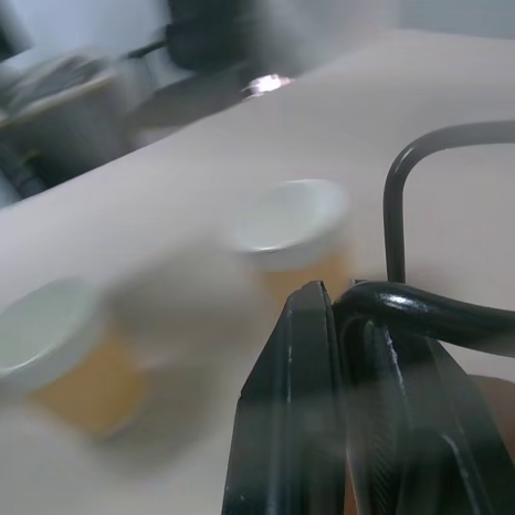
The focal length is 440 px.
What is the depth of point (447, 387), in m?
0.063
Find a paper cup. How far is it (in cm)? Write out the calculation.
Position in the image: (52, 348)
Endpoints: (41, 406), (94, 293)
Apparent size = √((94 − 41)² + (406 − 293)²) = 125 px
Physical size ≈ 7.0 cm
Distance = focal length × physical size ÷ apparent size = 440 × 7.0 ÷ 125 = 24.6 cm
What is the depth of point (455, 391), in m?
0.062
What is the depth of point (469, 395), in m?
0.062
